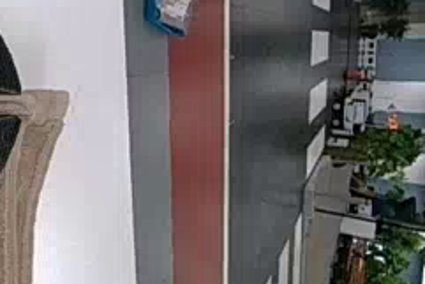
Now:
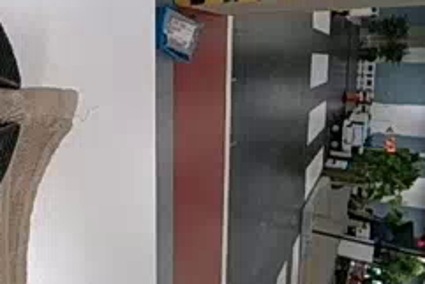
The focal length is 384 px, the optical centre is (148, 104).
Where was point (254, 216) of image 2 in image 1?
[256, 195]
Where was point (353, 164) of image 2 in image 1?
[355, 142]
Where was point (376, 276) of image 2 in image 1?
[378, 252]
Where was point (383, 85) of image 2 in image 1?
[384, 62]
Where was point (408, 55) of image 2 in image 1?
[409, 31]
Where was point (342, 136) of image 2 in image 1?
[344, 114]
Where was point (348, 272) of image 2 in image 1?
[350, 249]
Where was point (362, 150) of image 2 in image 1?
[364, 128]
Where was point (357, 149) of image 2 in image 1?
[358, 126]
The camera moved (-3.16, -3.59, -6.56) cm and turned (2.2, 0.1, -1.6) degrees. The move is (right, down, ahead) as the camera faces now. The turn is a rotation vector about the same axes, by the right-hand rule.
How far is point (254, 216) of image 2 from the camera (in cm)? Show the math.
In image 1: (256, 195)
Lens distortion: small
With the camera's turn undone = (256, 195) rotated by (-2.2, -0.1, 1.6) degrees = (254, 214)
Disparity in y = 214 - 216 = -2 px, too small to triangulate
Depth ~ 387.9 cm
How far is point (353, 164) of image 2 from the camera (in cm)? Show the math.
In image 1: (355, 142)
Lens distortion: small
With the camera's turn undone = (355, 142) rotated by (-2.2, -0.1, 1.6) degrees = (354, 163)
Disparity in x = 354 - 353 = 1 px, too small to triangulate
Depth ~ 828.4 cm
